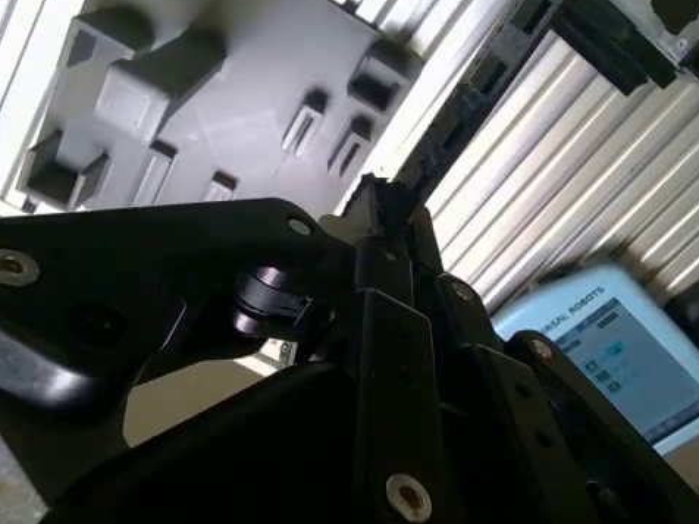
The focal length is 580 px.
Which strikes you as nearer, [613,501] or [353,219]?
[613,501]

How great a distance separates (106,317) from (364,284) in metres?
0.046

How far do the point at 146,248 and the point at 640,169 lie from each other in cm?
41.8

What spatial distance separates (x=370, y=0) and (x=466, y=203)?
0.159 m

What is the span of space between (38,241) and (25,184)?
357 mm

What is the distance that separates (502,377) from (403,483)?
0.032 m

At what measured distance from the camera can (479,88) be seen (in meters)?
0.140

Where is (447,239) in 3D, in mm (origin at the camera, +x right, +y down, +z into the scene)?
(77, -17, 452)

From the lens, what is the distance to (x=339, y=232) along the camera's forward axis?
0.129m

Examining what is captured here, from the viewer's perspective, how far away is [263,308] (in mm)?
107

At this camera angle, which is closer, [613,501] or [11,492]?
[11,492]

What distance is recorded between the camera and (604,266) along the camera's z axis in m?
0.429

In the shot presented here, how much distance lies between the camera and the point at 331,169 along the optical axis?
15.50 inches

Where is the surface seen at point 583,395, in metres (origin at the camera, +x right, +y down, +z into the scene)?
(0.042, 0.024, 0.103)

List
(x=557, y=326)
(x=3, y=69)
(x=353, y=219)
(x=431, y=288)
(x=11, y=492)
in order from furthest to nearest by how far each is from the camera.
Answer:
(x=557, y=326), (x=3, y=69), (x=353, y=219), (x=431, y=288), (x=11, y=492)

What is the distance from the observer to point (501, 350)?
11.1 centimetres

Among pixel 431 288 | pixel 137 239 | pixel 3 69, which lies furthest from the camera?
pixel 3 69

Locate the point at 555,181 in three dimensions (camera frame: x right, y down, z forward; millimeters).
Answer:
(154, -60, 425)

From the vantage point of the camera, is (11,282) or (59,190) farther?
(59,190)

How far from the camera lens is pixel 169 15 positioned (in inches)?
14.47

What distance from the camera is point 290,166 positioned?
1.367 ft

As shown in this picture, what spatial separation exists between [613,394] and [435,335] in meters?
0.443

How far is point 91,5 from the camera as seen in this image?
36.5 centimetres
